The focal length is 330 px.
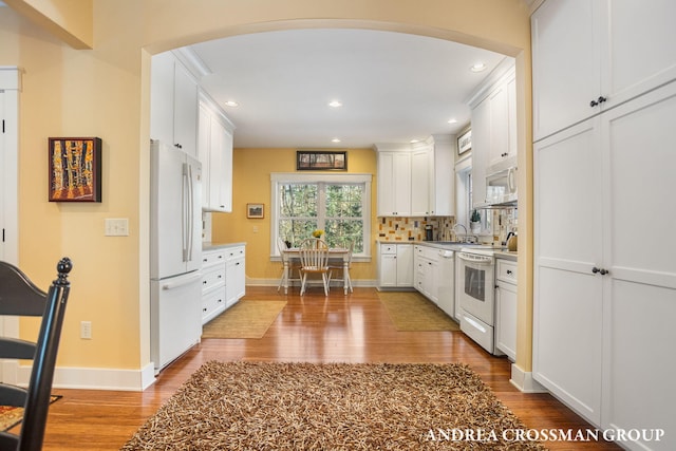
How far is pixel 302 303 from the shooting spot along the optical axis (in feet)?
15.7

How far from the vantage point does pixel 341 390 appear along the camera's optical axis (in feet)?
7.11

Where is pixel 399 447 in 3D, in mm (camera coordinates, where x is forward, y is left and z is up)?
(1603, -299, -1072)

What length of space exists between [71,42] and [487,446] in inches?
134

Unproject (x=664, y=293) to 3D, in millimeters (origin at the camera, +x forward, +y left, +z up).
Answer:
(1317, -1299, -269)

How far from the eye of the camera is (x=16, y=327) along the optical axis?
2.24m

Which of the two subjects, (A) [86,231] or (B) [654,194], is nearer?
(B) [654,194]

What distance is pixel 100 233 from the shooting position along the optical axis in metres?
2.24

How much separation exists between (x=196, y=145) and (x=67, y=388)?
89.7 inches

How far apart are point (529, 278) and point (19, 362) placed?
11.6 feet

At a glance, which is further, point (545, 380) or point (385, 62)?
point (385, 62)

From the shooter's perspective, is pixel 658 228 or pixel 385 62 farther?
pixel 385 62

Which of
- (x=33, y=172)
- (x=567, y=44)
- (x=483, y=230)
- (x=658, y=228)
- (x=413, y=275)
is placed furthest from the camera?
(x=413, y=275)

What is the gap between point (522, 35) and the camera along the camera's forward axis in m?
2.27

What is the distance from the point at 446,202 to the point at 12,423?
548 cm

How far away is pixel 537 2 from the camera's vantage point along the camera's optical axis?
7.14 feet

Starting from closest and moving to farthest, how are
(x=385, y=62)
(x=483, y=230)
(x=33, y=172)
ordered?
(x=33, y=172), (x=385, y=62), (x=483, y=230)

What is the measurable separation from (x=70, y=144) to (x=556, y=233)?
10.4 ft

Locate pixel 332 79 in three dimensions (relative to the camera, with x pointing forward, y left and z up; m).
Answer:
(3.49, 0.06, 1.54)

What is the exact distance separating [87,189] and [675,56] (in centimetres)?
315

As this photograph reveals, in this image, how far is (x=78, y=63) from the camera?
2244mm

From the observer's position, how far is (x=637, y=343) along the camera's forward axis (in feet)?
4.71

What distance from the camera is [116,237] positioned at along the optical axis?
2.24m
